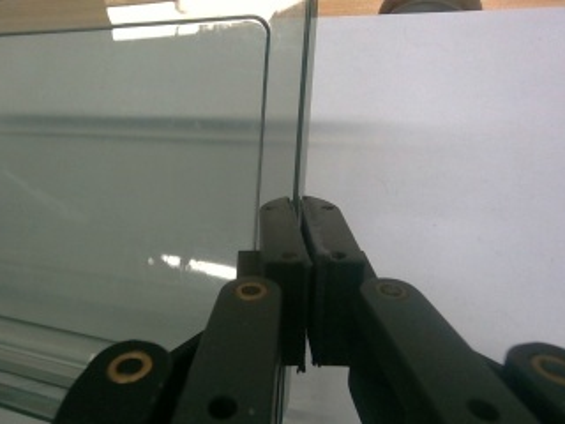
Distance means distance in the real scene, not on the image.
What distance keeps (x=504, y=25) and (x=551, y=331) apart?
0.127 meters

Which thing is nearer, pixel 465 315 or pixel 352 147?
pixel 465 315

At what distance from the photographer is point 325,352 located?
0.255 feet

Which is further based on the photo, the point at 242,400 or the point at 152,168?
the point at 152,168

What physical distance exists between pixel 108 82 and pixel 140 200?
7.2cm

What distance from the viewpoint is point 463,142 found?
0.161m

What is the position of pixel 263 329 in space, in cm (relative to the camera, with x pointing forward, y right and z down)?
(6.3, -0.3, 1.9)

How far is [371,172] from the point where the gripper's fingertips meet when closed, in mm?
67

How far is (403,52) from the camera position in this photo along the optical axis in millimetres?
176

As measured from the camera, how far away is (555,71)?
0.162m

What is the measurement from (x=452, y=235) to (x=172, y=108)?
13.9 centimetres

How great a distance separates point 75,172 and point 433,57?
7.13 inches

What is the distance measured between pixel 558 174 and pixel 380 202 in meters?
0.066

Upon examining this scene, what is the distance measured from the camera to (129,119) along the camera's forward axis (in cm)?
19.2

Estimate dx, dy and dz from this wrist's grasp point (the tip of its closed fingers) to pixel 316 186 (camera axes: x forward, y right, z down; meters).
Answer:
(0.054, 0.012, -0.017)

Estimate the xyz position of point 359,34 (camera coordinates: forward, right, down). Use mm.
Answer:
(183, 36, -84)

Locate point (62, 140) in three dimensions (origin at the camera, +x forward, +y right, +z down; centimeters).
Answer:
(19.9, -11.8, -3.8)

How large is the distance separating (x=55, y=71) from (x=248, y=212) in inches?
5.73

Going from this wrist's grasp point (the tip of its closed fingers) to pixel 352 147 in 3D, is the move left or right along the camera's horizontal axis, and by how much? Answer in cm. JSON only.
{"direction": "right", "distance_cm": 2.8}

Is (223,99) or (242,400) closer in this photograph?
(242,400)

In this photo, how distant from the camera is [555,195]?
14.9 cm

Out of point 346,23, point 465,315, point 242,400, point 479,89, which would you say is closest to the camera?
point 242,400

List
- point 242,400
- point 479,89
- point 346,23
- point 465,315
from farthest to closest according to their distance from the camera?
point 346,23 > point 479,89 > point 465,315 > point 242,400

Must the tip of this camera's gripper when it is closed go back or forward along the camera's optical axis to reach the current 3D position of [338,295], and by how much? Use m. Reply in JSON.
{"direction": "back", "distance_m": 0.035}

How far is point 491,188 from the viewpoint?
154mm

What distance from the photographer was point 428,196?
157 mm

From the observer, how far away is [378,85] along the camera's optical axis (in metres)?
0.174
